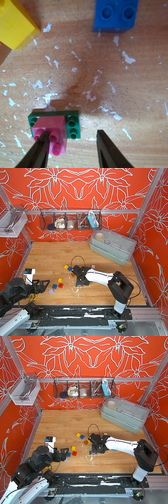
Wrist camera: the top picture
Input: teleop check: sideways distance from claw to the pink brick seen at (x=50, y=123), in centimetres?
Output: left by 2.4 cm
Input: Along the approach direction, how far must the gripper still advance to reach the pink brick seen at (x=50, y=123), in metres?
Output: 0.006 m
